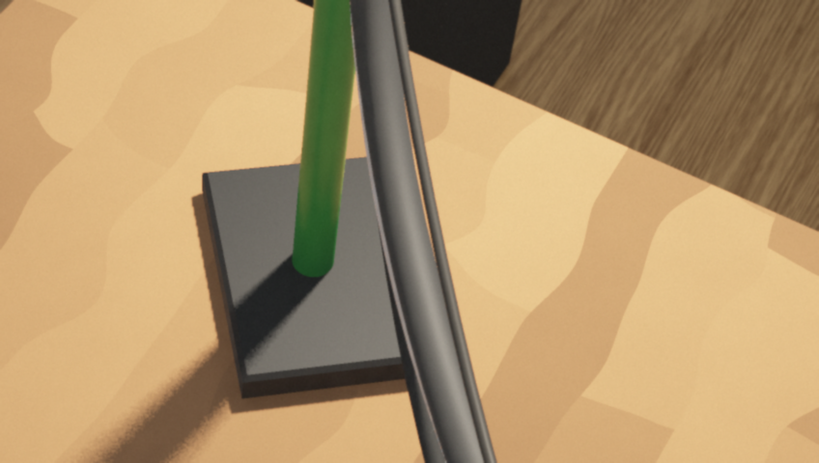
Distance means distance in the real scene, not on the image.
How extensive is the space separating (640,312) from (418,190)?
0.728 ft

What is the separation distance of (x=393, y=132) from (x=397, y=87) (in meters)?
0.015

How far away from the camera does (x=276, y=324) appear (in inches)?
29.21

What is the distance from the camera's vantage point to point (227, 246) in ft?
2.506

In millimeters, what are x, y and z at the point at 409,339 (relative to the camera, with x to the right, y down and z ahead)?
(0, 32, 562)

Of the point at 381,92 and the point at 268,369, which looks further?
the point at 268,369

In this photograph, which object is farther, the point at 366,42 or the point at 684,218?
the point at 684,218

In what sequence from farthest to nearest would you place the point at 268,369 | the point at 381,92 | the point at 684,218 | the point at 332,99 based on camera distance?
the point at 684,218
the point at 268,369
the point at 332,99
the point at 381,92

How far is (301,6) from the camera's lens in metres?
0.875

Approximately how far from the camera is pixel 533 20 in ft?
7.220

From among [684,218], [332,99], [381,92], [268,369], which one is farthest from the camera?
[684,218]

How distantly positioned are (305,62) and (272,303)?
0.148 m

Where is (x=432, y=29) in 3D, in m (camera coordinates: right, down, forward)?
(0.023, -0.203, 1.908)

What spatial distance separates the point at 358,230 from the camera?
776 millimetres

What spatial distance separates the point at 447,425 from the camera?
21.00 inches

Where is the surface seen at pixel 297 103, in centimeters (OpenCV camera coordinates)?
(-4.9, -5.6, 83.7)

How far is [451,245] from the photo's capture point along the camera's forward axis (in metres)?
0.795

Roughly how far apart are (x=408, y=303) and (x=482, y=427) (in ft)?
0.212

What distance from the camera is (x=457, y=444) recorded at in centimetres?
52.7

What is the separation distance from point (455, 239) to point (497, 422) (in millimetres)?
92

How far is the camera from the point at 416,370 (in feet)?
1.849

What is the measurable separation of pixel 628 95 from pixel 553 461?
1.441 metres
